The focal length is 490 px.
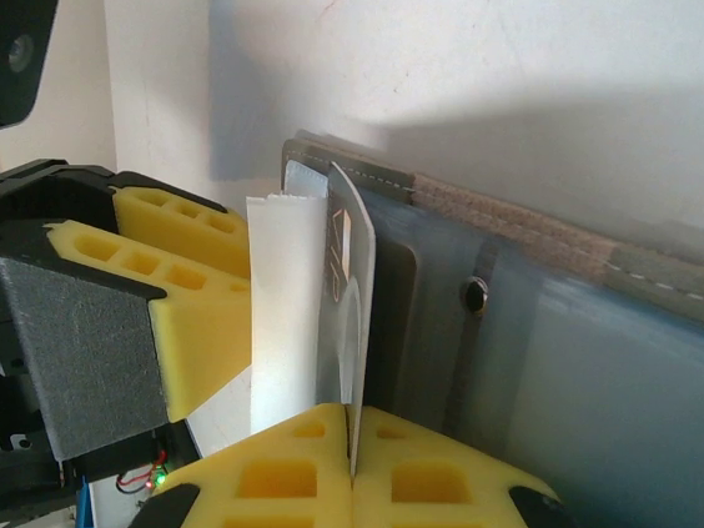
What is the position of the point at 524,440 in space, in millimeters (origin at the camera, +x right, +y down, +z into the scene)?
(28, 29, 81)

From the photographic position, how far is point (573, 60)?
0.07m

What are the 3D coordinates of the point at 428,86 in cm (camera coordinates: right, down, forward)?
(1.4, -3.3, 9.1)

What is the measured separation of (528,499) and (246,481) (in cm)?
3.7

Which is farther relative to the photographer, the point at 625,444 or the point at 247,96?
the point at 247,96

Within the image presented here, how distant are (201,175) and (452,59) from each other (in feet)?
0.57

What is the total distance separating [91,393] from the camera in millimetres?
119

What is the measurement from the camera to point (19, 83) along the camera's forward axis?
0.425 ft

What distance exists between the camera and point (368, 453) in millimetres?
73

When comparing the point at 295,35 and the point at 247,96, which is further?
the point at 247,96

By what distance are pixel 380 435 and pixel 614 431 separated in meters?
0.03

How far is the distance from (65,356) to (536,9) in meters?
0.12

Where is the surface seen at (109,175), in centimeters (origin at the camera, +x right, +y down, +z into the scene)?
(-8.2, -3.0, 16.4)

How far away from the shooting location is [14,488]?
0.31 metres

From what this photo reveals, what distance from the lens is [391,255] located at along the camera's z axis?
0.11 m

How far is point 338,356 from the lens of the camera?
0.10m

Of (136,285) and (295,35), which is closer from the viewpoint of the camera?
(136,285)

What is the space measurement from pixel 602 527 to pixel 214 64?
198 millimetres

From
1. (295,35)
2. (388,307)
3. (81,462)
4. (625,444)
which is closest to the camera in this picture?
(625,444)

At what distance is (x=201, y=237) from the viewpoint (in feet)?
0.50

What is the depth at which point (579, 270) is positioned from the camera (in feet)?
0.23

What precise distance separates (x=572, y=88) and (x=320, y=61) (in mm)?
74

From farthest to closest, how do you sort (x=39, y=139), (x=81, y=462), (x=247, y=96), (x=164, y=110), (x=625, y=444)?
1. (x=39, y=139)
2. (x=81, y=462)
3. (x=164, y=110)
4. (x=247, y=96)
5. (x=625, y=444)
